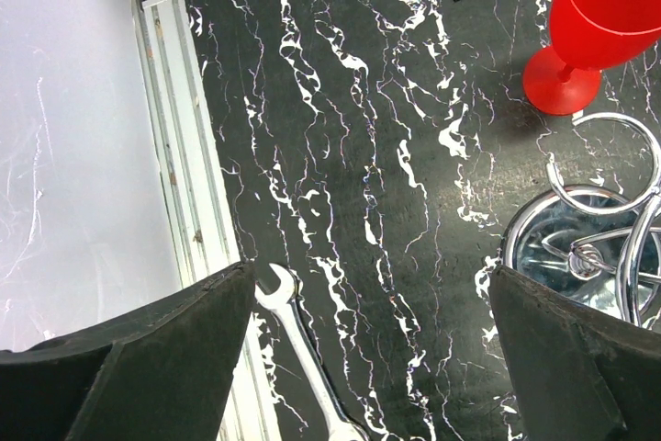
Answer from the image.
How far is the red goblet beyond where the jaws currently end, along the gripper axis?
Answer: 16.6 cm
Side offset from my fingertips to the red goblet?
Answer: Right 14.3 cm
